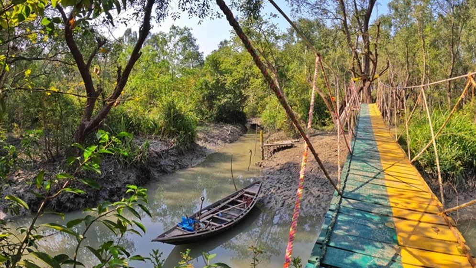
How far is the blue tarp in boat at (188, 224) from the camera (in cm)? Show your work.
Opposite edges: (179, 222), (197, 227)
True size ≈ 28.7 cm
Size in pixels = √((197 − 179)² + (227 − 222)²) = 19 px
Focal length ≈ 310 px
Distance = focal length × true size / size in pixels = 310 × 28.7 / 19 = 468.3 cm
